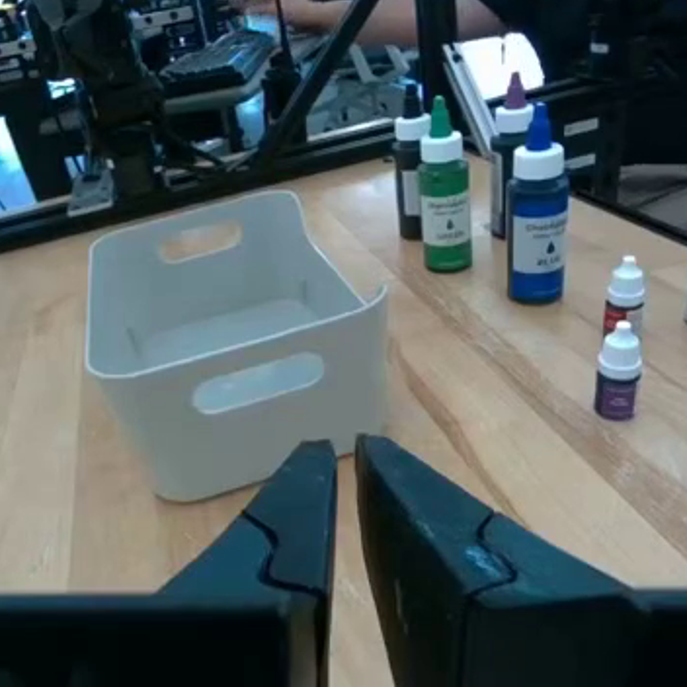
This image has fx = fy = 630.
Question: up or down, gripper frame, gripper line to the green bottle located at <442, 170>, how far
(Unit: mm) No need to be exact. Format: JSON Use signs: + is up.
Answer: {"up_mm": 19}

Question: Euclidean distance, fingertips → the blue bottle located at <537, 211> in mm? No need to be exact. Format: JSON
Answer: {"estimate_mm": 317}

Question: Need the left-right offset of the green bottle located at <442, 170> wrt the fingertips. (Unit: mm) No need to be exact. Format: JSON Count right as positive.
Answer: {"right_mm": 98}

Question: How much approach distance remains between the fingertips and the green bottle located at <442, 170> in mm? No need to be exact. Format: JSON
Answer: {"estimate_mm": 347}

